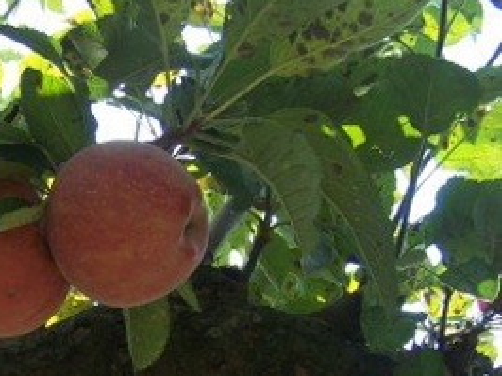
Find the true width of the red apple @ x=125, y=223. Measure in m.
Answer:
Close to 0.07m.
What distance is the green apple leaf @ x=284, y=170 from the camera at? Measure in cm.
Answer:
Approximately 84cm.
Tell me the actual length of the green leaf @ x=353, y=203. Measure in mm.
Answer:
I make the green leaf @ x=353, y=203 about 100mm.
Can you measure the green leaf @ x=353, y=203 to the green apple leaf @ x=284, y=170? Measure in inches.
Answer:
The distance is about 2in.
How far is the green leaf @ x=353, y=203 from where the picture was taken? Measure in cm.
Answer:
86cm or so.
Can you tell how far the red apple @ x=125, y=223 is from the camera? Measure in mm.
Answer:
The red apple @ x=125, y=223 sits about 854mm away.
